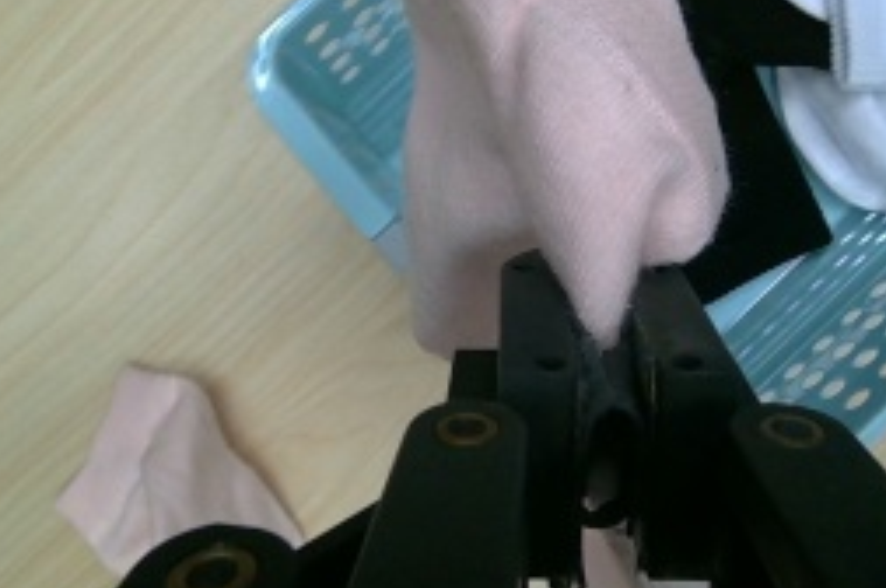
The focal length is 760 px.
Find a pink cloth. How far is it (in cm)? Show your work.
Location: (166, 481)
Edge pixels: (89, 541), (227, 445)
Apparent span = √((227 − 89)² + (541 − 445)²) = 168 px
Physical span ≈ 6.8 cm
Depth = focal length × physical span ÷ apparent span = 760 × 6.8 ÷ 168 = 30.8 cm
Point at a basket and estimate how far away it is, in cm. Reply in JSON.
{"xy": [849, 327], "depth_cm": 28.1}
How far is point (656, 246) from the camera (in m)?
0.112
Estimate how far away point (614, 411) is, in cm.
8.7
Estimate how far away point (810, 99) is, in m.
0.294
